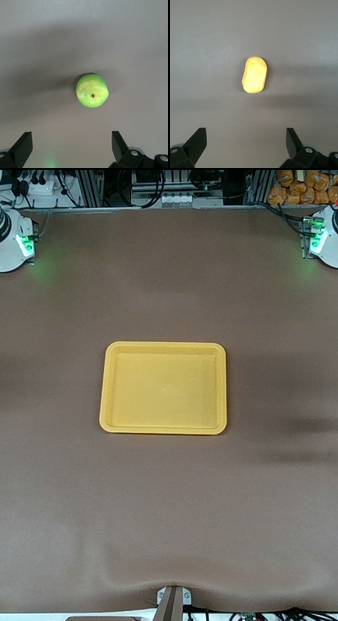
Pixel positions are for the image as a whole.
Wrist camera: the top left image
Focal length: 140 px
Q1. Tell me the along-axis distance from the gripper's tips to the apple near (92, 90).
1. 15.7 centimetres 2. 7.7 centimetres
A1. 1. 15.7 centimetres

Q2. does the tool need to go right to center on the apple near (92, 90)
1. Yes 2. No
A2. 1. Yes

